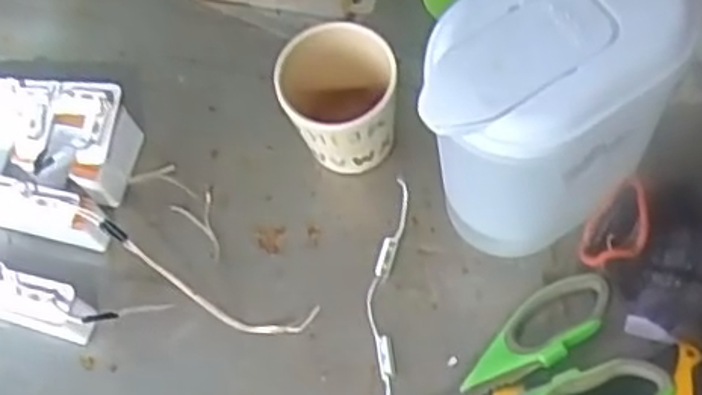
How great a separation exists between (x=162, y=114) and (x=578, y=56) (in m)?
0.329

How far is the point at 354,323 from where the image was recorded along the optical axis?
577 mm

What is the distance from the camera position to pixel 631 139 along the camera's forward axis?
480mm

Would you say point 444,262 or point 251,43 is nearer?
point 444,262

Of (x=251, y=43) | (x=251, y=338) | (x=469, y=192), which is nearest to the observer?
(x=469, y=192)

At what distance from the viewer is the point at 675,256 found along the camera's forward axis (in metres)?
0.551

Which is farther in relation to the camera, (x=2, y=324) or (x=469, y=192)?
(x=2, y=324)

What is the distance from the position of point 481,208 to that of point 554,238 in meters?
0.066

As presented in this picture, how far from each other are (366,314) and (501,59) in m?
0.214

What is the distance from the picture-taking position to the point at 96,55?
2.271 ft

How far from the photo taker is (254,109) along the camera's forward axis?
24.90 inches

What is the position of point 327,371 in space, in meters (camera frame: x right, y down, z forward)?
(-0.014, 0.107, 0.569)

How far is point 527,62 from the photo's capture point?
16.59 inches

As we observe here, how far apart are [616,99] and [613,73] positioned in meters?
0.012

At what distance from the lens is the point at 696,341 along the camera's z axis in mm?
535

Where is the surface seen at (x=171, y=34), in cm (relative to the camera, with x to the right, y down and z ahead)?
(-12.9, -11.8, 68.1)

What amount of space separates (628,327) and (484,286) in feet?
0.303

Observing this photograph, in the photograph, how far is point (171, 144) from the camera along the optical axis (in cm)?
64.0

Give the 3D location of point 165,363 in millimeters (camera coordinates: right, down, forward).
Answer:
(-116, 104, 588)

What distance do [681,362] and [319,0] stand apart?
34.7 cm

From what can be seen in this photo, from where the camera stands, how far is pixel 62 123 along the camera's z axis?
2.042 feet

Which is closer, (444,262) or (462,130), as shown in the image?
(462,130)

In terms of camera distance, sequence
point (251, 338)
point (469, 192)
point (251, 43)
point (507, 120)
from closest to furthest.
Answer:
point (507, 120), point (469, 192), point (251, 338), point (251, 43)
